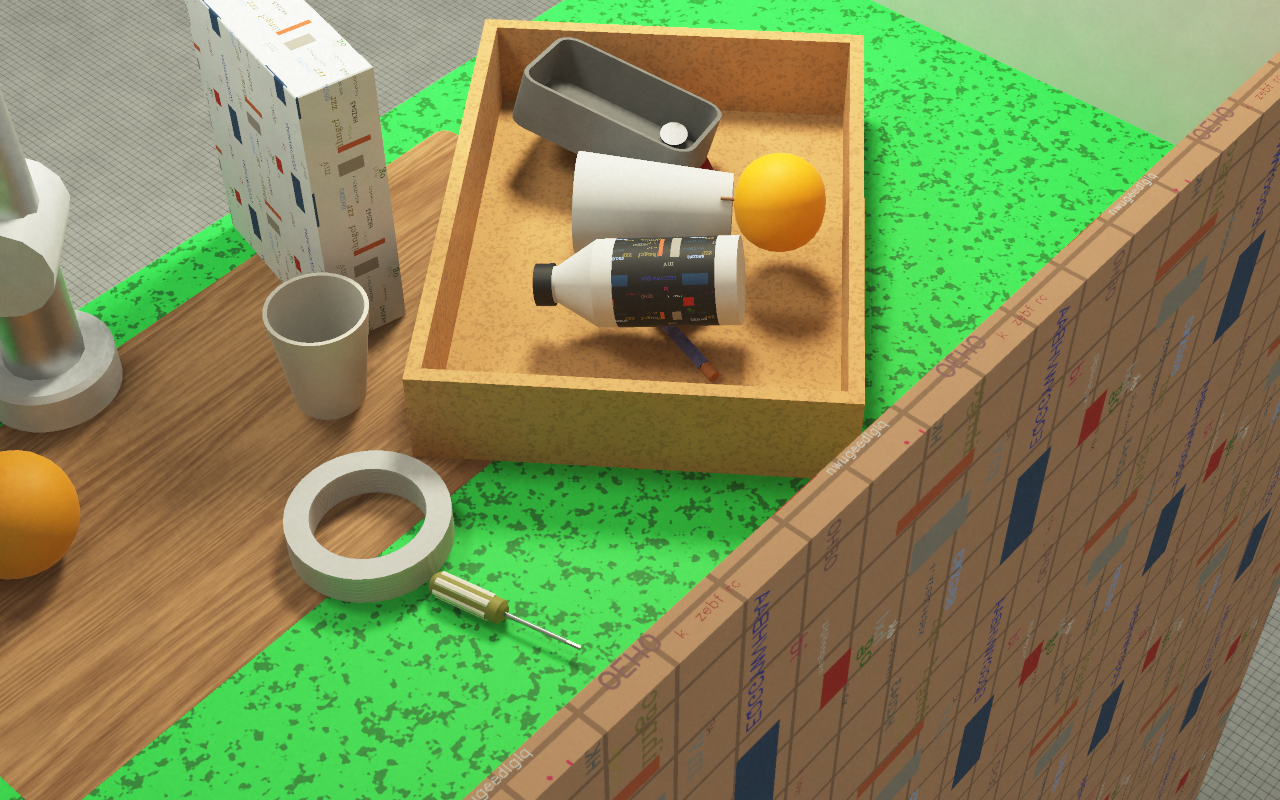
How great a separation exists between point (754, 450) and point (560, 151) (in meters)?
0.368

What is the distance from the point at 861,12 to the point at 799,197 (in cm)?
37.3

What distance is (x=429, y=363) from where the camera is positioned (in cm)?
126.4

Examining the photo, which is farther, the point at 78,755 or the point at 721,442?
the point at 721,442

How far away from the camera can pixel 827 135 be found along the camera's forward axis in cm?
151.2

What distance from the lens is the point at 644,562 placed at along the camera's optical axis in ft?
3.993

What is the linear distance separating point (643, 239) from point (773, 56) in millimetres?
268

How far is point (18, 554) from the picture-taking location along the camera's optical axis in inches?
45.93

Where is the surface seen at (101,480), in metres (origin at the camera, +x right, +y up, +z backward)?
(-0.362, -0.054, -1.267)

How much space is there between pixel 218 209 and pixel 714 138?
141.4 centimetres

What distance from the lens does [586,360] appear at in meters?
1.339

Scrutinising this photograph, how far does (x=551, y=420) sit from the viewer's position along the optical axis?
1.244 meters

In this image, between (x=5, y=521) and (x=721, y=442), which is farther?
(x=721, y=442)

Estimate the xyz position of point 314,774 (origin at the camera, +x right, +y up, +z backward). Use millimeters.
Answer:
(-192, -220, -1109)

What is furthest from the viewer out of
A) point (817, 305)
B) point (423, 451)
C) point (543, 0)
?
point (543, 0)

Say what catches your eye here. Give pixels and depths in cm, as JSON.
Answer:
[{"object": "bottle", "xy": [650, 282], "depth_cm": 128.3}, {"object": "cup", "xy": [324, 365], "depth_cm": 125.5}]

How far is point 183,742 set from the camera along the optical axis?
1.125m

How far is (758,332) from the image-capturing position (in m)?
1.357
